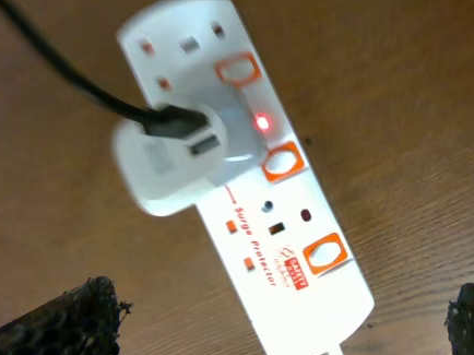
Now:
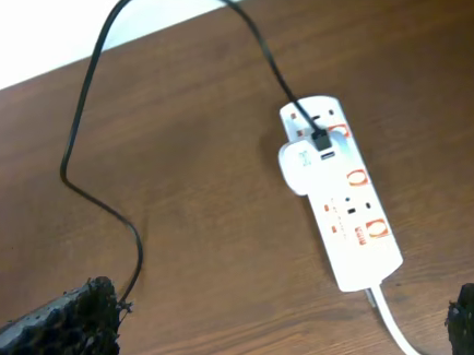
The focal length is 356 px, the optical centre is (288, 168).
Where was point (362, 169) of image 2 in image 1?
[289, 143]
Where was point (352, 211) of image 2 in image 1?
[277, 229]
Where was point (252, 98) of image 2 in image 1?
[83, 15]
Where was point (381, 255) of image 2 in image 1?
[336, 302]
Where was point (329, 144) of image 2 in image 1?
[202, 121]
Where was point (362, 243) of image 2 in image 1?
[299, 286]
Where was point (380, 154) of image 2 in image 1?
[327, 100]
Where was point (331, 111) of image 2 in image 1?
[218, 28]
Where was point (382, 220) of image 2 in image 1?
[334, 235]
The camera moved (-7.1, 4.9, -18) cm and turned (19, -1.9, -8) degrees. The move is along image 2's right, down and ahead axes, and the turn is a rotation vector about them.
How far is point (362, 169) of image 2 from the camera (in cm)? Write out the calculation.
In image 1: (289, 143)
Lens distortion: small
Corrected for the turn = (289, 143) rotated by (-19, 1.9, 8) degrees = (296, 264)
Disparity in y = 264 - 169 = 95 px
Pixels from centre = 264 - 168 = 96 px
Depth = (focal length * move down - pixels from centre * move ahead) / disparity = (356 * 4.9 - 96 * (-18)) / 95 = (1744.4 - (-1728)) / 95 = 3472.4 / 95 = 36.6 cm
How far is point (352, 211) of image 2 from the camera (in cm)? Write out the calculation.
In image 1: (277, 229)
Lens distortion: small
Corrected for the turn = (277, 229) rotated by (-19, 1.9, 8) degrees = (270, 361)
Disparity in y = 361 - 211 = 150 px
Pixels from centre = 361 - 168 = 193 px
Depth = (focal length * move down - pixels from centre * move ahead) / disparity = (356 * 4.9 - 193 * (-18)) / 150 = (1744.4 - (-3474)) / 150 = 5218.4 / 150 = 34.8 cm
